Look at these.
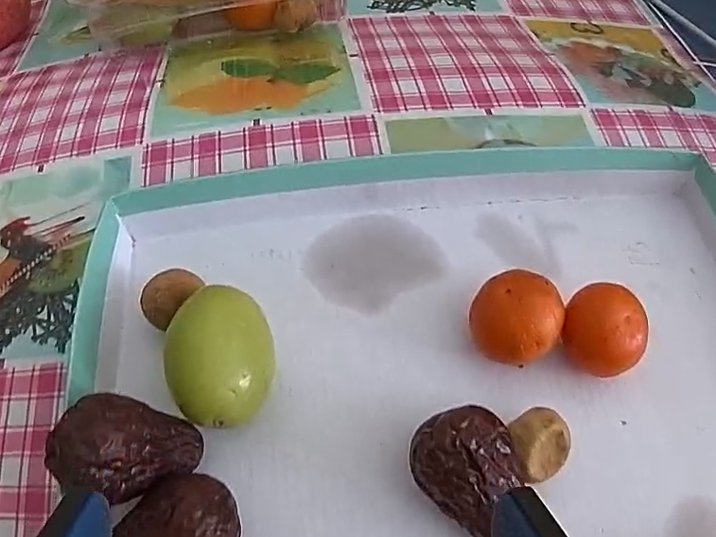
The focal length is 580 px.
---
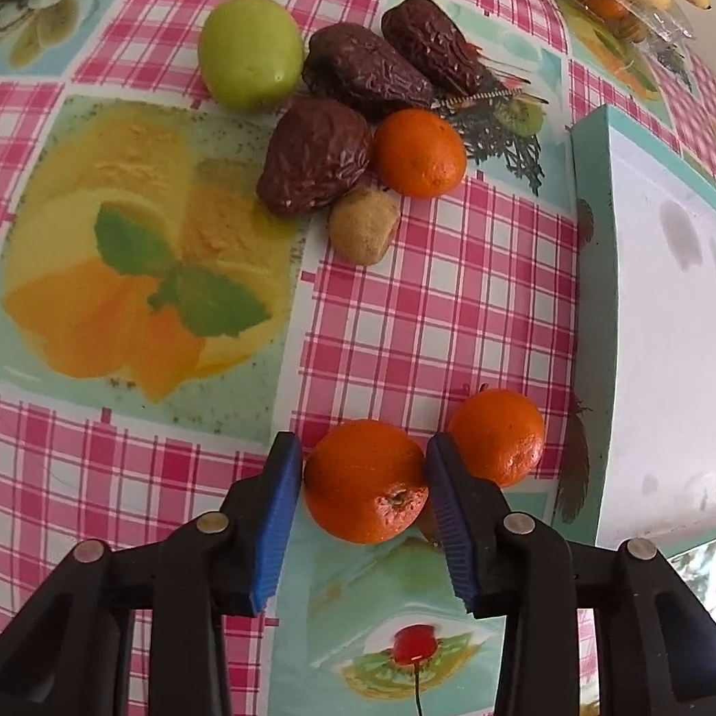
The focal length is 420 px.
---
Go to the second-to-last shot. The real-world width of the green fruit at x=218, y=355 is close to 38 millimetres.
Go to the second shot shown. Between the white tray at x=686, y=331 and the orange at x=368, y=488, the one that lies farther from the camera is the white tray.
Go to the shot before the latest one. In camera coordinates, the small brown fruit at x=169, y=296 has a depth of 215 millimetres.
